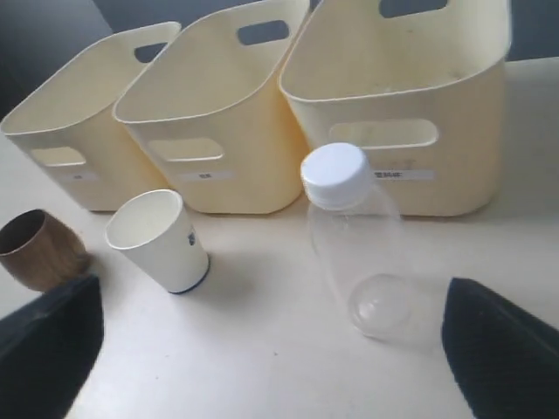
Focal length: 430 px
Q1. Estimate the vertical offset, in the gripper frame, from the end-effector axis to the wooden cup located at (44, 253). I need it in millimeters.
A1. Down: 143 millimeters.

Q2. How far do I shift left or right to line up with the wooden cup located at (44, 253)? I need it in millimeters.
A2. Left: 236 millimeters.

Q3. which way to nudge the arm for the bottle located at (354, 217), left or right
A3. Right.

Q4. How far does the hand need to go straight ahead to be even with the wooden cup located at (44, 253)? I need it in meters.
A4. 0.296 meters.

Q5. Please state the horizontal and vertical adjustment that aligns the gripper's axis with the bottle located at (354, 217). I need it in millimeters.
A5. Right: 47 millimeters, down: 31 millimeters.

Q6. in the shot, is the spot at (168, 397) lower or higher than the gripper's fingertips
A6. Lower.

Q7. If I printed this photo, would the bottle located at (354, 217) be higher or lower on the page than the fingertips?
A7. Higher.

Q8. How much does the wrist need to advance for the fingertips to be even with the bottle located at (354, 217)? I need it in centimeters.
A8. 12.9 centimeters.

